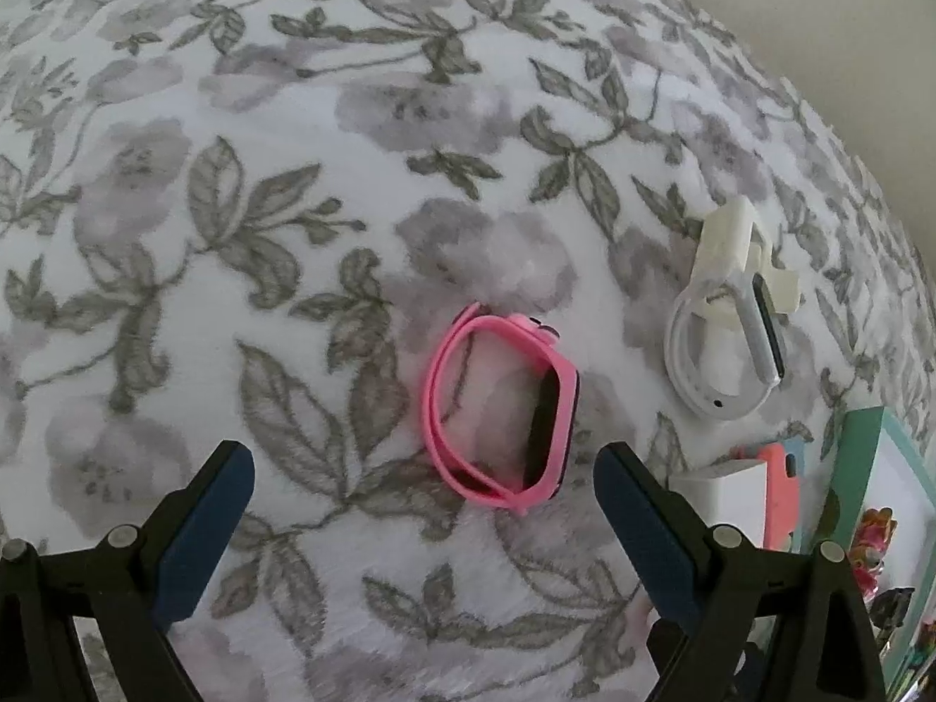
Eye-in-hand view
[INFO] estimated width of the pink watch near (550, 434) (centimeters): 4.9
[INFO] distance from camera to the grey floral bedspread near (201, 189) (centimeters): 15.4
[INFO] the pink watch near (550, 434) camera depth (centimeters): 13.0
